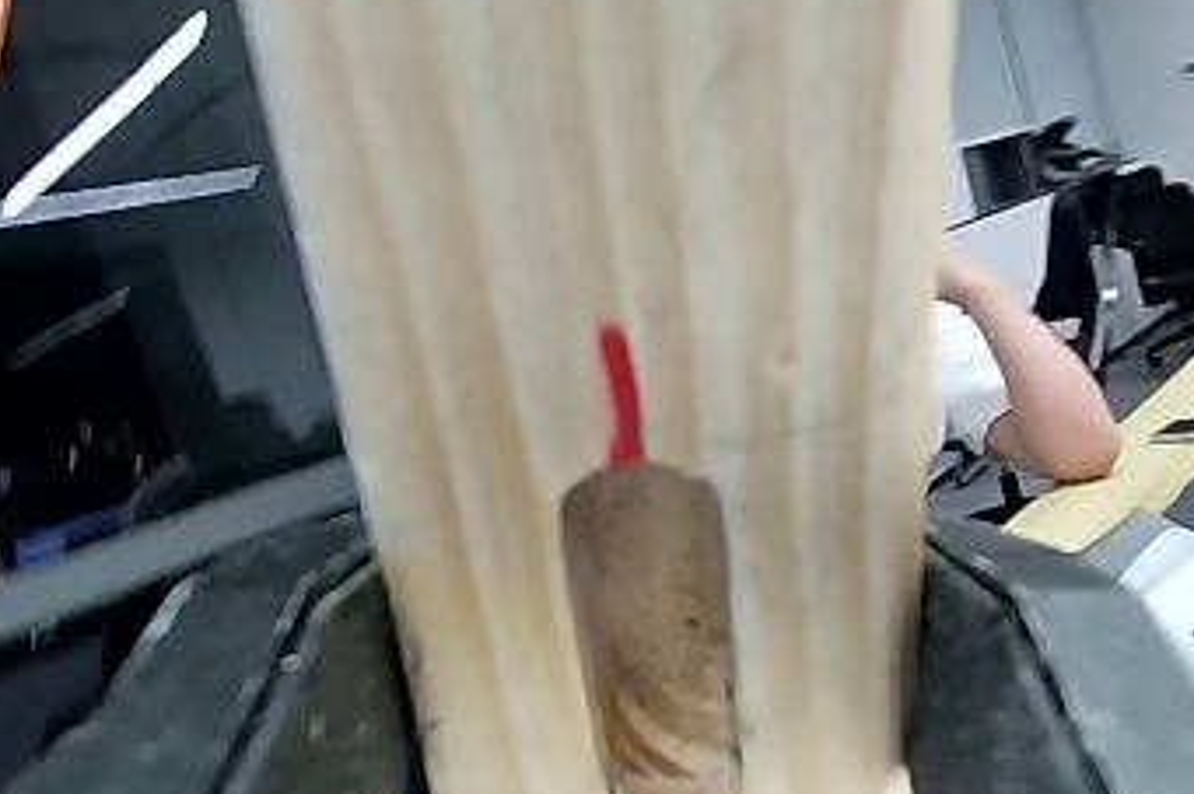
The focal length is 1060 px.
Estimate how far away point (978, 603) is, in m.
0.074
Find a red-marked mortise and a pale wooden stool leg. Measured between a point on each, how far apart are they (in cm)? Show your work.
Red-marked mortise: pixel (649, 645), depth ~ 8.2 cm
Pale wooden stool leg: pixel (593, 85), depth ~ 6.5 cm
Offset across the image ~ 3.8 cm
Depth offset = 8.2 - 6.5 = 1.7 cm
Distance = sqrt(offset across the image**2 + depth offset**2) = sqrt(3.8**2 + 1.7**2) = 4.2 cm
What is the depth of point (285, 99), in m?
0.066
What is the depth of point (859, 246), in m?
0.069
